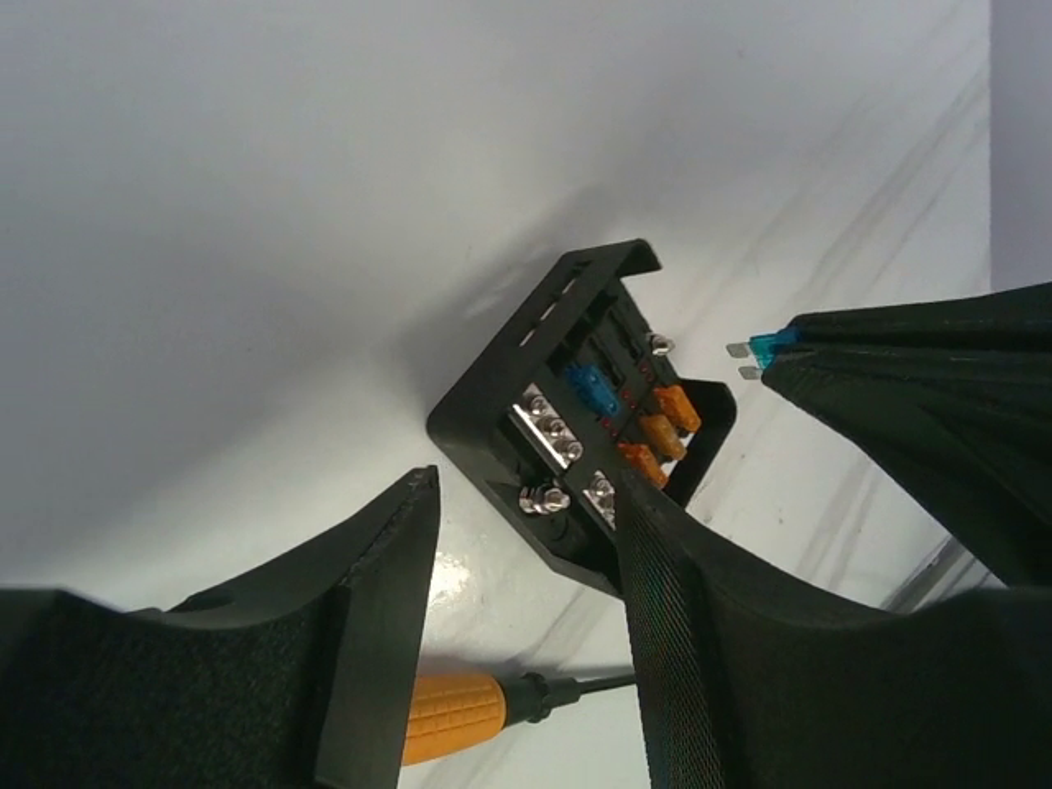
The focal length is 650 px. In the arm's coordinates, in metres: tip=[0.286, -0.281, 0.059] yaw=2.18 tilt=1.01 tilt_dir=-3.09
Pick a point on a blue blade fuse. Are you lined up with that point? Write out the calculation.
Blue blade fuse: pixel (765, 346)
Going straight down, the gripper lands at: (391, 448)
Error right in the image ≈ 0.053 m
Error up in the image ≈ 0.030 m
Image right, in the arm's axes = (cos(yaw), sin(yaw)) = (cos(2.18), sin(2.18)) = (-0.572, 0.820)
Image up, in the arm's axes = (-sin(yaw), cos(yaw)) = (-0.820, -0.572)
Move = error right · image right + error up · image up = 0.053 · (-0.572, 0.820) + 0.030 · (-0.820, -0.572) = (-0.055, 0.026) m
Target = tip + move = (0.286, -0.281) + (-0.055, 0.026) = (0.231, -0.255) m
Distance to move = √((-0.055)² + 0.026²) = 0.061 m
Lined up (within 0.02 m)? 0.061 ≥ 0.02, so no
